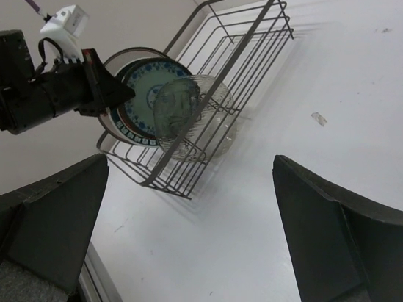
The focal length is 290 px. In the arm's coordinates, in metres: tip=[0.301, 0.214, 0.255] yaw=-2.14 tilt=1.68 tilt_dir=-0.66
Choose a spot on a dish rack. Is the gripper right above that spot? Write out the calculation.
Dish rack: pixel (245, 38)
Going straight down, the gripper lands at: (350, 289)
Gap right in the image ≈ 0.005 m (measured parallel to the ground, though from here the point appears left of the landing spot)
Gap up in the image ≈ 0.325 m
Image right, in the arm's axes = (cos(yaw), sin(yaw)) = (cos(-2.14), sin(-2.14)) = (-0.539, -0.842)
Image up, in the arm's axes = (-sin(yaw), cos(yaw)) = (0.842, -0.539)
Move = gap right × image right + gap up × image up = 0.005 × (-0.539, -0.842) + 0.325 × (0.842, -0.539) = (0.271, -0.179) m
Goal = tip + move = (0.301, 0.214) + (0.271, -0.179) = (0.572, 0.035) m
Length of the move = √(0.271² + (-0.179)²) = 0.325 m
Lined up (within 0.02 m)? 0.325 ≥ 0.02, so no
